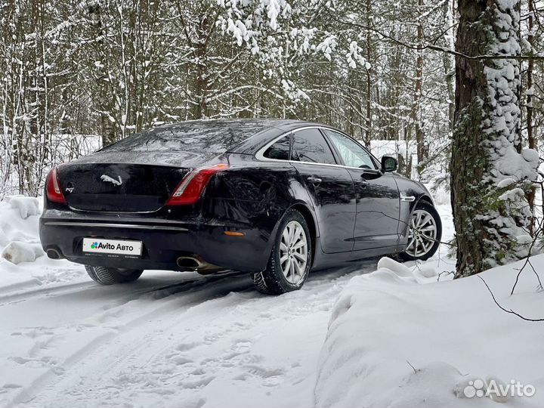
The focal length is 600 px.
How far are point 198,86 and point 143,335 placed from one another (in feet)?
34.1

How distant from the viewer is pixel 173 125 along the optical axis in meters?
5.68

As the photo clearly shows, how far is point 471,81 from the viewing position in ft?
13.5

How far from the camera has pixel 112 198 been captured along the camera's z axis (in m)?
4.51

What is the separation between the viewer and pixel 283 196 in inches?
192

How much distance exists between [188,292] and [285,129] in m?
1.69

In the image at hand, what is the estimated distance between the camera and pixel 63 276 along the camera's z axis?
228 inches

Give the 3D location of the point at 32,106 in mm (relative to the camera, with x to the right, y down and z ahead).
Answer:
(-5204, -2123, 13000)

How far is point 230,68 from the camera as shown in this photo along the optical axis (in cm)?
1411

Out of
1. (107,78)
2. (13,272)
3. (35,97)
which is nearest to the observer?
(13,272)

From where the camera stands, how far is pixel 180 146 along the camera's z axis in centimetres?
488

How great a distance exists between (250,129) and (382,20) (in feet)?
46.3

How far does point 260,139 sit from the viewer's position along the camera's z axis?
506cm

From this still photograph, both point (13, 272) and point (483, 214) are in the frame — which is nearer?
point (483, 214)

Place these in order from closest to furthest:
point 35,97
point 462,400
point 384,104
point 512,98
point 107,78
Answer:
1. point 462,400
2. point 512,98
3. point 107,78
4. point 35,97
5. point 384,104

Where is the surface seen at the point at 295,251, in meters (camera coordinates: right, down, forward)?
(0.20, 0.41, 5.16)

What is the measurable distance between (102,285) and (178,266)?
54.1 inches

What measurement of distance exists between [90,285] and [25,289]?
1.82 ft

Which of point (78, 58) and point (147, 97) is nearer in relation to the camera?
point (147, 97)

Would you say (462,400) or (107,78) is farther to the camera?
(107,78)

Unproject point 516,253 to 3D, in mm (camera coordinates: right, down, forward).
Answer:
(1584, 321, 3883)

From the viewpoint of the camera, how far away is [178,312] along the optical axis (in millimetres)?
4348

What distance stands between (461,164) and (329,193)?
158 centimetres
